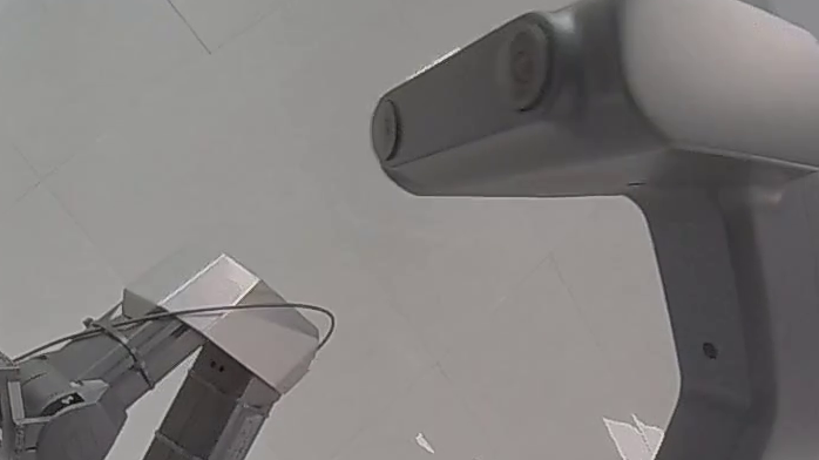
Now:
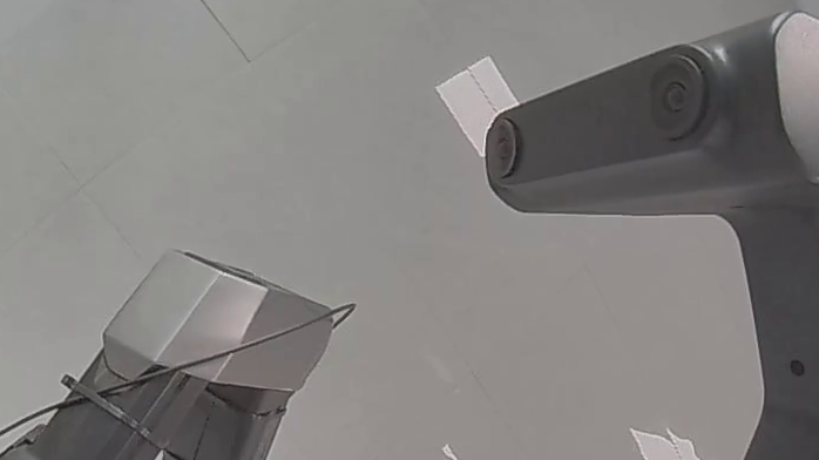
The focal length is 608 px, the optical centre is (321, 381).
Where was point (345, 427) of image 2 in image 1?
[310, 419]
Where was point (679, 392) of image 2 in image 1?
[641, 380]
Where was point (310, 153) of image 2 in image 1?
[272, 144]
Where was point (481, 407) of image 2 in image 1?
[447, 397]
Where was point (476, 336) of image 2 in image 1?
[442, 326]
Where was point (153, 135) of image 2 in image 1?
[114, 128]
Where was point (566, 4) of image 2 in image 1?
out of view
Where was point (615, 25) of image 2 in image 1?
hidden
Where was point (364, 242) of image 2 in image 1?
[327, 233]
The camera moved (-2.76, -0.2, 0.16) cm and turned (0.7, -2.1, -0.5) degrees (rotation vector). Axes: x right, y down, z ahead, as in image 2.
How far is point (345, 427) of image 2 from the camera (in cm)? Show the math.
In image 1: (310, 419)
Lens distortion: small
With the camera's turn undone = (310, 419) rotated by (-0.7, 2.1, 0.5) degrees = (332, 426)
Shift in x = 332 − 345 = -13 px
Pixels from centre = 332 − 321 = 11 px
Depth = (focal length × move right − pixels from centre × move ahead) ÷ shift = (608 × (-2.76) − 11 × 0.16) ÷ (-13) = (-1678.08 − 1.76) ÷ (-13) = -1679.84 ÷ (-13) = 129.2 cm
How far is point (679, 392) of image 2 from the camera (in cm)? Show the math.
In image 1: (641, 380)
Lens distortion: too large to triangulate
Depth by eye ≈ 155.8 cm
